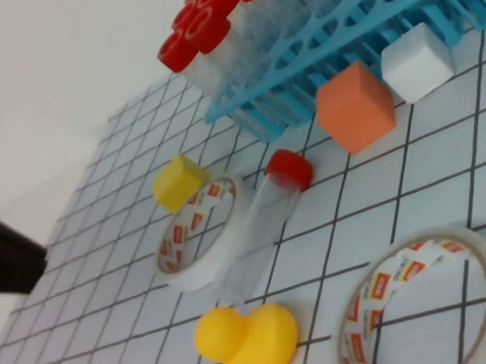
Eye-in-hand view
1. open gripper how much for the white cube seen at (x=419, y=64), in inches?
1.7in
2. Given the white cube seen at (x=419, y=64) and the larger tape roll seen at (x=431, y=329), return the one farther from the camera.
the white cube
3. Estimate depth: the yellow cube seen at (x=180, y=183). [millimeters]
529mm
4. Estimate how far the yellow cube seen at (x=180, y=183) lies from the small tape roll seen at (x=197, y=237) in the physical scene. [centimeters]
4.2cm
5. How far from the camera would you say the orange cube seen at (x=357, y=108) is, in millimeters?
414mm
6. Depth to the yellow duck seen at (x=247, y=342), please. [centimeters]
36.6cm
